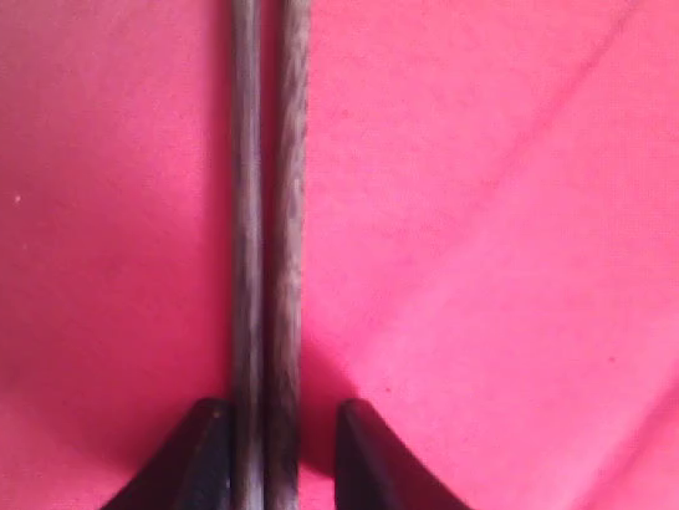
Looking at the wrist camera feed, what's the up/down separation between the red cloth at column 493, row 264 and the gripper's pointing line?
A. 0.033 metres up
B. 0.033 metres down
-> A
Where does the red cloth sit, left or right, with respect to the gripper?
A. right
B. left
-> A
how far ahead of the gripper tips is the red cloth along its axis
Answer in m.
-> 0.007 metres
